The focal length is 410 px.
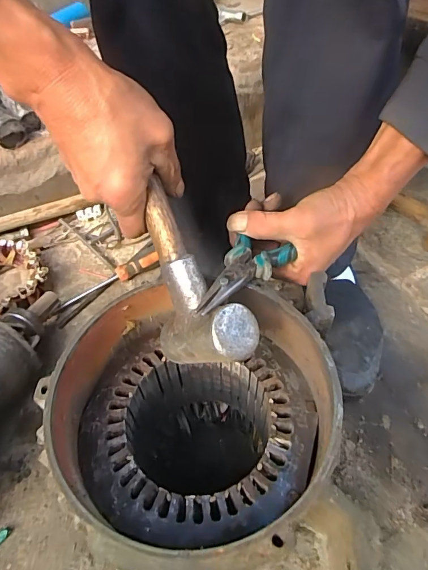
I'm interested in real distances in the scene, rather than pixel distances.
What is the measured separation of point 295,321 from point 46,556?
0.368 metres

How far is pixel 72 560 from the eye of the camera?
1.402 ft

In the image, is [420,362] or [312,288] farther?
[420,362]

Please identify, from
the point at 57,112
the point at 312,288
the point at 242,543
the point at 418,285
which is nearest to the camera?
the point at 242,543

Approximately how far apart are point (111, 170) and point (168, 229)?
5.9cm

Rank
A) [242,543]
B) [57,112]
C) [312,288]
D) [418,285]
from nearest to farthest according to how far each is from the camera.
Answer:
1. [242,543]
2. [57,112]
3. [312,288]
4. [418,285]

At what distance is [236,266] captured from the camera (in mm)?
328

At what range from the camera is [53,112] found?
0.870 feet

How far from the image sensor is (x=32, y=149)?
73.0 centimetres

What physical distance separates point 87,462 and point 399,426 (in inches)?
14.27

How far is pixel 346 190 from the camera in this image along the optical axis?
0.353m

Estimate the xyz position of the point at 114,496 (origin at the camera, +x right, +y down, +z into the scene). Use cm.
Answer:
(-7.1, 15.0, 29.4)

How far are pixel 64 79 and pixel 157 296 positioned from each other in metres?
0.174

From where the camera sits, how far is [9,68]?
25.0 centimetres

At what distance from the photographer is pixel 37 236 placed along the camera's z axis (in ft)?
2.557

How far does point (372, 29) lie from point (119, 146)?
8.68 inches

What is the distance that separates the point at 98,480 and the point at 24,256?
49.3 cm

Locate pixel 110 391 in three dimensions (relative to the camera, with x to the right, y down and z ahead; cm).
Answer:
(-8.7, 8.9, 34.5)

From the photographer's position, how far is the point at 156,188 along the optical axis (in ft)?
1.014

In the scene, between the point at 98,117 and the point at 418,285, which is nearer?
the point at 98,117

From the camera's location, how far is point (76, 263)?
731 mm

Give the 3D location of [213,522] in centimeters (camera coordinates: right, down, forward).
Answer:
(-0.1, 16.3, 28.3)

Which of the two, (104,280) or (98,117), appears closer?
(98,117)
